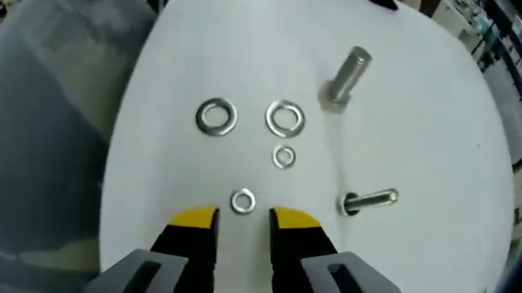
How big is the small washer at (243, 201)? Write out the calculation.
Physical size ≈ 1.8 cm
Opposite edges: (230, 201), (255, 201)
Size in pixels = 255 - 230 = 25 px
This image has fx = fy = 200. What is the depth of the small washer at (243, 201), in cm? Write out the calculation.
Distance = focal length · physical size / size in pixels = 200 · 1.8 / 25 = 14.4 cm
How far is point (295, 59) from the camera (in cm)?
20.2
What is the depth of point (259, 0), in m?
0.263
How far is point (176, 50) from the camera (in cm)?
20.9
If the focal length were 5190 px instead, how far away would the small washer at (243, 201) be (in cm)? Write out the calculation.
Distance = focal length · physical size / size in pixels = 5190 · 1.8 / 25 = 373.7 cm
